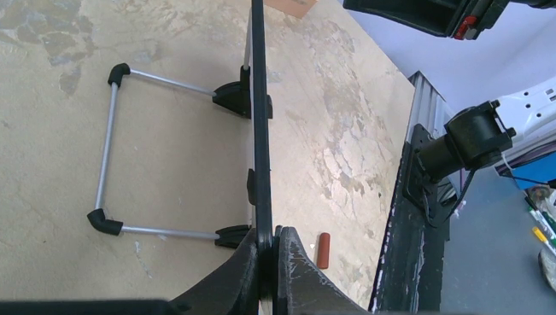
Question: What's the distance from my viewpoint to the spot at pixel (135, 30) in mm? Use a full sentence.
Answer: The camera's distance to the spot at pixel (135, 30) comes out to 387 mm.

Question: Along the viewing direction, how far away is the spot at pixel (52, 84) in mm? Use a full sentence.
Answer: The depth of the spot at pixel (52, 84) is 307 mm.

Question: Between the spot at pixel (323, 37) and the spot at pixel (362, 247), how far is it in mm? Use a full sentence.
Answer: The segment joining the spot at pixel (362, 247) and the spot at pixel (323, 37) has a length of 369 mm.

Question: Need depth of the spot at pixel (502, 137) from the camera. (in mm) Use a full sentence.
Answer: Along the camera's viewing axis, the spot at pixel (502, 137) is 497 mm out.

